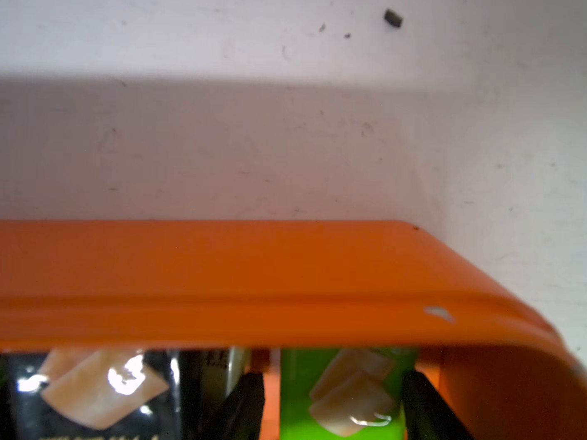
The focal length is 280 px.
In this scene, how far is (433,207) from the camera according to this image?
0.294 feet

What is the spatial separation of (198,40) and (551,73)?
10.7 centimetres

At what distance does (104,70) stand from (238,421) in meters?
0.097

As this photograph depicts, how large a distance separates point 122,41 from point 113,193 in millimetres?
41

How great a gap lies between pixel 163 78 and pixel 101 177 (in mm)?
34

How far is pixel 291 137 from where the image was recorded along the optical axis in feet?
0.288

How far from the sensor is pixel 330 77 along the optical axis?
0.083 metres

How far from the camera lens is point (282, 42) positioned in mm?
82

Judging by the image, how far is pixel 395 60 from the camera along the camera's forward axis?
0.081 metres

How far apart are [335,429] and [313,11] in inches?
4.38

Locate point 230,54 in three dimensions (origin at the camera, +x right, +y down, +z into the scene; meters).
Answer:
(-0.017, -0.044, 0.084)

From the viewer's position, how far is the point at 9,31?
0.087 metres

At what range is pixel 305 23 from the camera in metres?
0.081

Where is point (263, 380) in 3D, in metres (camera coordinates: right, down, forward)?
(-0.010, 0.053, 0.100)

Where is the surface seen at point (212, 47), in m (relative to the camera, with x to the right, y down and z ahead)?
(-0.022, -0.045, 0.084)

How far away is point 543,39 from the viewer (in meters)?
0.077

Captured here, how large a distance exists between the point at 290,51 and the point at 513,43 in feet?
0.220

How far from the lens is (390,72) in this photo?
82mm
